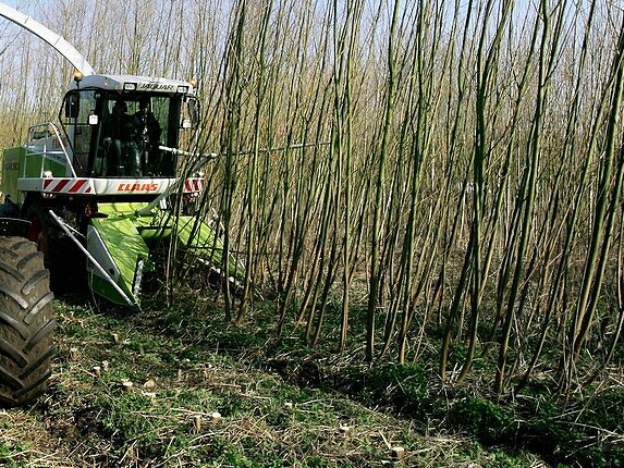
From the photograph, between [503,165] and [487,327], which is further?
[487,327]

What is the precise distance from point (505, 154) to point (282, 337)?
1952 millimetres

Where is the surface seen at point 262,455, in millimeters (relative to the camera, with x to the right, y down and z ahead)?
(-221, 967, 3555)

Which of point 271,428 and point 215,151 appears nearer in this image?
point 271,428

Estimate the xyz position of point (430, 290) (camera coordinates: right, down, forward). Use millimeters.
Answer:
(776, 366, 5457)

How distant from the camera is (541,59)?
3.98 meters

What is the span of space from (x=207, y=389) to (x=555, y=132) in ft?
8.65

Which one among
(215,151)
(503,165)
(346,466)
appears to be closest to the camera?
(346,466)

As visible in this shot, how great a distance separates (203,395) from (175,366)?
715 mm

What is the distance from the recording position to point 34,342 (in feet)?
12.8

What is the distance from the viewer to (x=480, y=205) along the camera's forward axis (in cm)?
418

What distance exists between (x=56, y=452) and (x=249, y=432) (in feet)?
2.95

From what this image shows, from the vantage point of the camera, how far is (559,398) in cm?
415

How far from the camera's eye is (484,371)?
4640 mm

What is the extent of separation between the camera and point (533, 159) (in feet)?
13.0

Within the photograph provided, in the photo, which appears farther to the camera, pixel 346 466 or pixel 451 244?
pixel 451 244

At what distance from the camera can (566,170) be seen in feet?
15.7

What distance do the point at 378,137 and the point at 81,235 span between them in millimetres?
3268

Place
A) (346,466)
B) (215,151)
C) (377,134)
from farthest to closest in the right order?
(215,151) > (377,134) > (346,466)

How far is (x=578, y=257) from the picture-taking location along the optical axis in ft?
19.9

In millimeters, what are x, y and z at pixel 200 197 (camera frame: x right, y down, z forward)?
(-928, -304, 6579)

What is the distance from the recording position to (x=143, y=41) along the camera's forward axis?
1018 centimetres

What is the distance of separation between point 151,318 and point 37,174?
2981 millimetres
